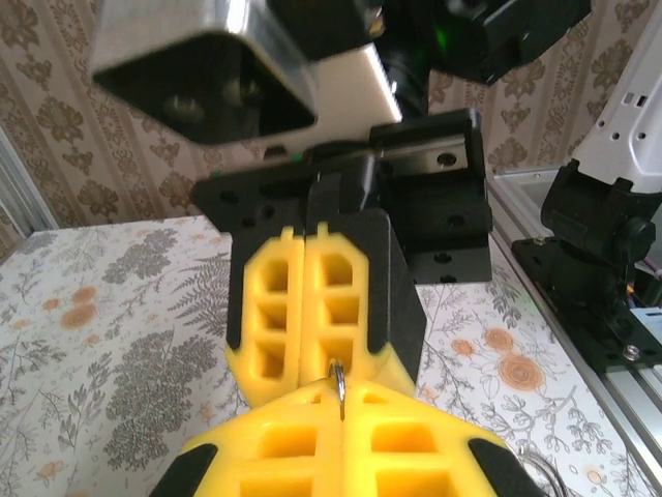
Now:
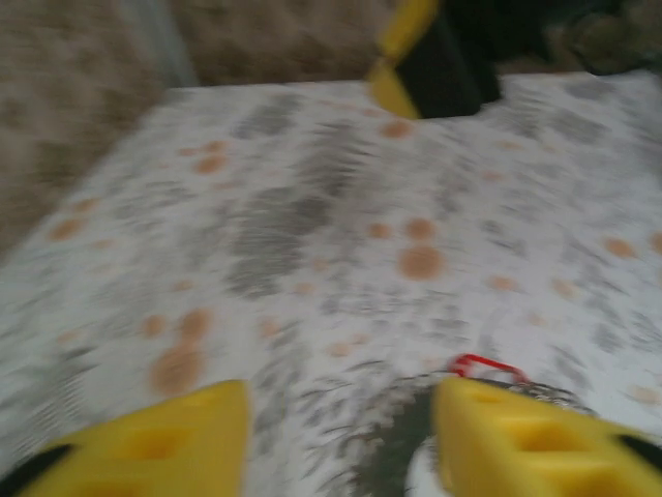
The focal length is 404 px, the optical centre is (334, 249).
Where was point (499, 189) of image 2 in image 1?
hidden
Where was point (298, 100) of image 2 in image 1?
[170, 236]
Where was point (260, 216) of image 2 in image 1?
[138, 368]
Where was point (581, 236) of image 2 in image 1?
[434, 341]
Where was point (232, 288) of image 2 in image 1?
[111, 460]
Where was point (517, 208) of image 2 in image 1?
hidden
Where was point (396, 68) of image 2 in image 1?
moved
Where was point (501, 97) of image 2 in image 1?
moved
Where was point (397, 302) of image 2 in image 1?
hidden
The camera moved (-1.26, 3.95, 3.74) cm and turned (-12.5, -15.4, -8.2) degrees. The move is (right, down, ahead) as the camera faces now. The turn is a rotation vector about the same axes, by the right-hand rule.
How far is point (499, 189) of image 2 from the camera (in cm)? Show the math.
In image 1: hidden, so can't triangulate
Depth ≈ 40.1 cm
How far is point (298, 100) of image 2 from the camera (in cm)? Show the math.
In image 1: (170, 236)
Lens distortion: small
Corrected for the turn = (170, 236) rotated by (12.5, 15.4, 8.2) degrees = (293, 134)
Parallax in y = 134 - 100 = 34 px
Pixels from centre = 134 - 249 = -115 px
Depth = (focal length × move down - pixels from centre × move ahead) / parallax = (404 × 3.95 - (-115) × 3.74) / 34 = (1595.8 - (-430.1)) / 34 = 2025.9 / 34 = 59.6 cm
